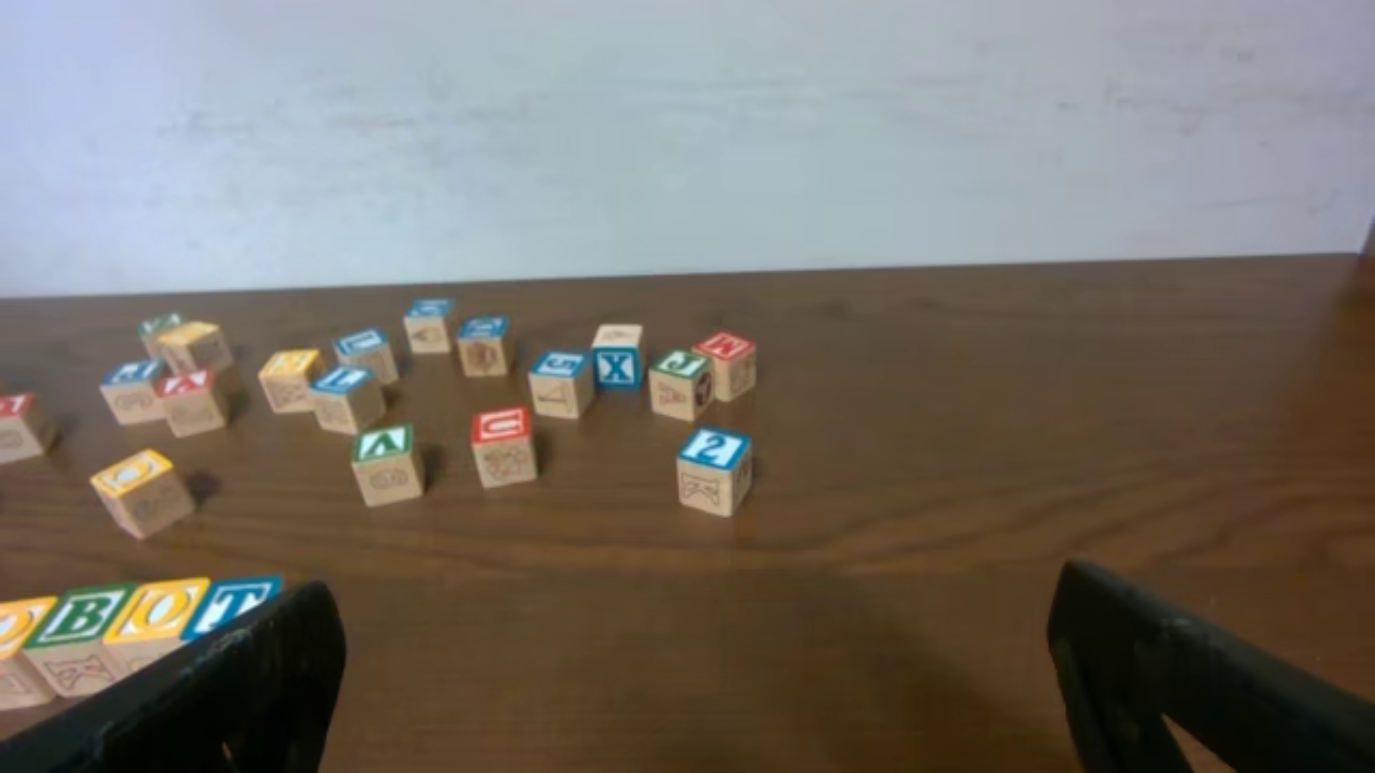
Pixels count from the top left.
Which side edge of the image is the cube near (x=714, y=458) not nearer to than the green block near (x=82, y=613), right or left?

Left

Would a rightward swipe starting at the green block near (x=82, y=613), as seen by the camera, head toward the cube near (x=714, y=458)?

Yes

